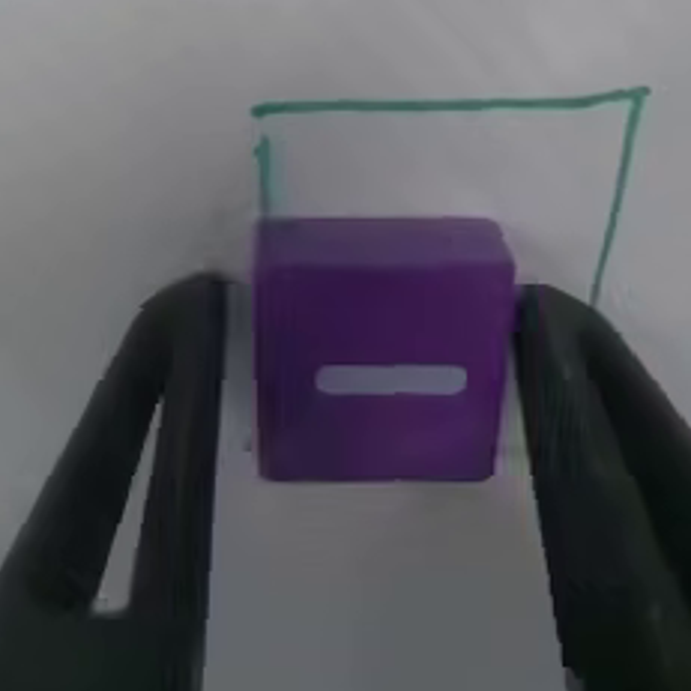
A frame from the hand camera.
1. Say the depth of the purple block. Use cm.
11.0 centimetres.
2. Find the true width of the purple block. Use cm.
2.9 centimetres.
